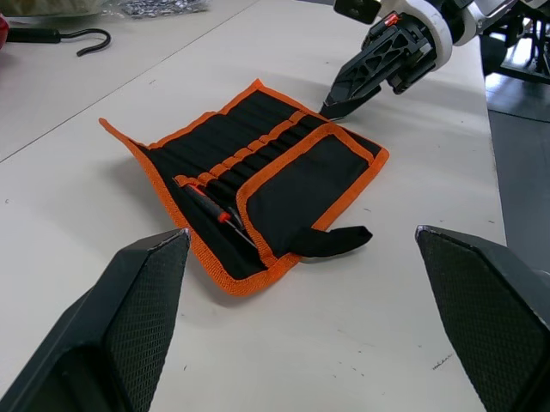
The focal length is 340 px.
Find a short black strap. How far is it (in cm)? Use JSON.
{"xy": [310, 242], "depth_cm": 22.7}
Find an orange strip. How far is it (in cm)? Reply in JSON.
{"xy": [329, 129], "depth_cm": 31.1}
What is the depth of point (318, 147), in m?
0.296
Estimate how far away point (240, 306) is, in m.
0.199
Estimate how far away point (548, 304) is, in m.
0.060
